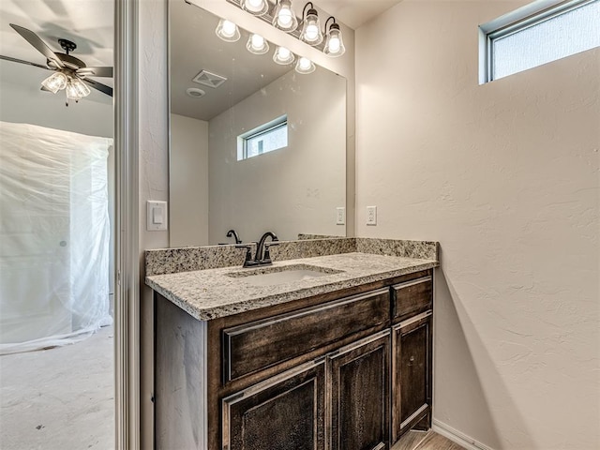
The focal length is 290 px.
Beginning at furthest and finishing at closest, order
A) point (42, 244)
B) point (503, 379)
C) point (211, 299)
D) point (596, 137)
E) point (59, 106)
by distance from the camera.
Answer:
point (59, 106) → point (42, 244) → point (503, 379) → point (596, 137) → point (211, 299)

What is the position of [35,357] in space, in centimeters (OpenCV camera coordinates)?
(-217, 109, 235)

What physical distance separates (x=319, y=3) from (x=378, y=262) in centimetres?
154

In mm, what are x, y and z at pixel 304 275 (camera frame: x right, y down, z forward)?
(22, 265, 1517)

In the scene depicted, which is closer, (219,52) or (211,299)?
(211,299)

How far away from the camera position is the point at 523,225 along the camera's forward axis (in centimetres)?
125

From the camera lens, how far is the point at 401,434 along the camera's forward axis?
53.0 inches

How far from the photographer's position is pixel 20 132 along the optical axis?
265 centimetres

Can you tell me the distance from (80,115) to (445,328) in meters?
4.30

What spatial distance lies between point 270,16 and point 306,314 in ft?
4.93

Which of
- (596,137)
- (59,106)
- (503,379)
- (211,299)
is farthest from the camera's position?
(59,106)

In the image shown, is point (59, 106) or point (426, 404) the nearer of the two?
point (426, 404)

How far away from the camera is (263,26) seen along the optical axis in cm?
151

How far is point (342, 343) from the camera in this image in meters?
1.08

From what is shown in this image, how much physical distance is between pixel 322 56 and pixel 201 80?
2.73ft

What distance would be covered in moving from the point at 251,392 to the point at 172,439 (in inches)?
16.3

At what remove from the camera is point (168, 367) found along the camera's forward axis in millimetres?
1016

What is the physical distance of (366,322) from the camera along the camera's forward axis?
3.84ft

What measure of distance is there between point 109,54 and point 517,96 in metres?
3.08

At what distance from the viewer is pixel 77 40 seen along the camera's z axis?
2271 mm

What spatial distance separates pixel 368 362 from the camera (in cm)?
119

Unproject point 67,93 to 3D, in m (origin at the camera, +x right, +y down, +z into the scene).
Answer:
(-2.00, -1.13, 2.47)

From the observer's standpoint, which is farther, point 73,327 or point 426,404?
point 73,327
